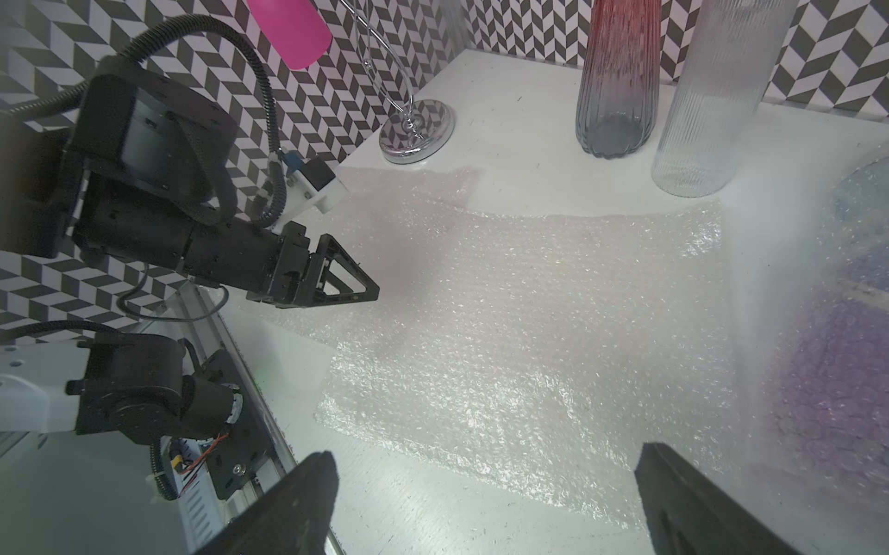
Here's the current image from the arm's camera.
What's the forward offset of the bubble wrap @ <538, 349> from the fingertips along the tool axis?
Still 0.202 metres.
The bubble wrap @ <538, 349>, left or right of the fingertips, and how much?
0.083 metres right.
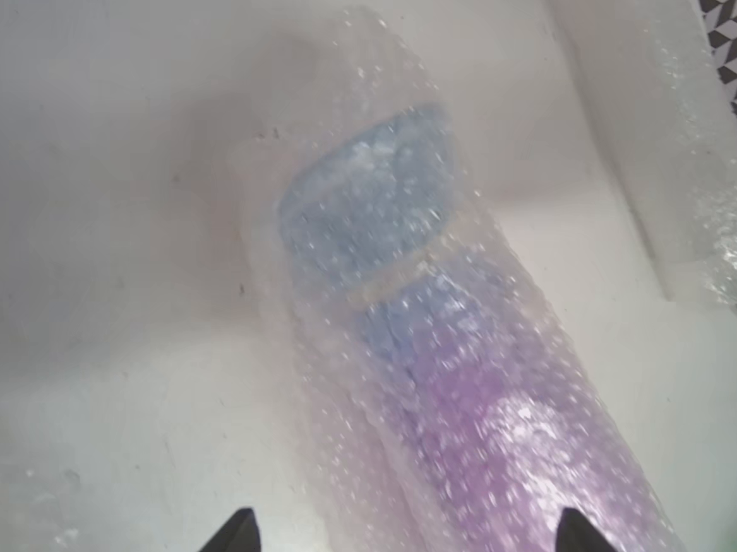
What's the forward offset of the bubble wrap @ <665, 125> from the fingertips along the tool axis?
Still 0.323 metres.
The bubble wrap @ <665, 125>, left or right of the fingertips, and how much?
0.263 metres right.
